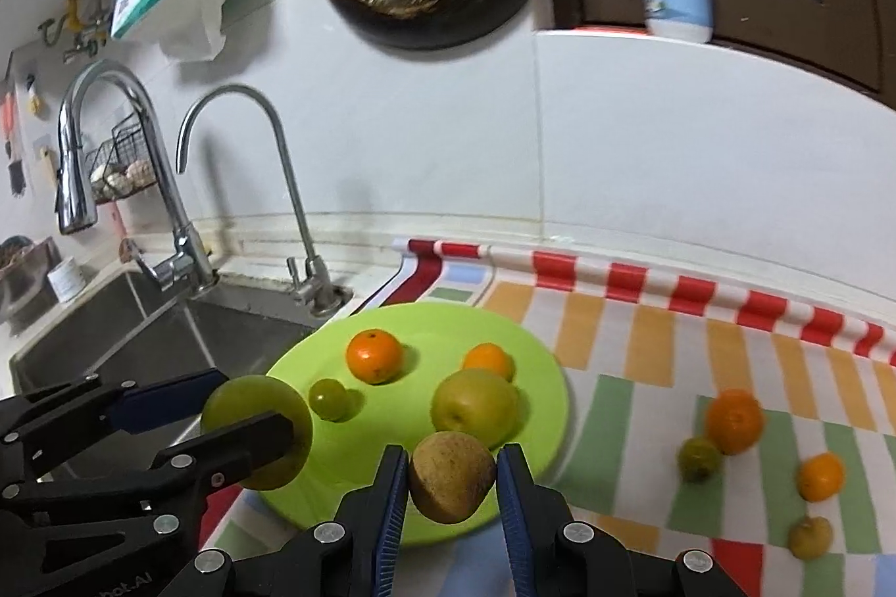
Q: To set a block down between the large orange at (733,415) and the smaller orange at (374,353) in the image, which side of the smaller orange at (374,353) should it go on, right or left?
A: Right
Q: Pushing a blind up over this picture from the bottom, which disappears first: the smaller orange at (374,353) or the rough brownish-yellow round fruit at (451,469)?
A: The rough brownish-yellow round fruit
Q: Turn the picture a quarter turn clockwise: would the rough brownish-yellow round fruit at (451,469) be below or above the large orange at (733,415)?
A: Above
Q: Which direction should the rough brownish-yellow round fruit at (451,469) be pushed, away from the camera or toward the camera, so it ends up the same distance from the lens as the large orange at (733,415)?
A: Away from the camera
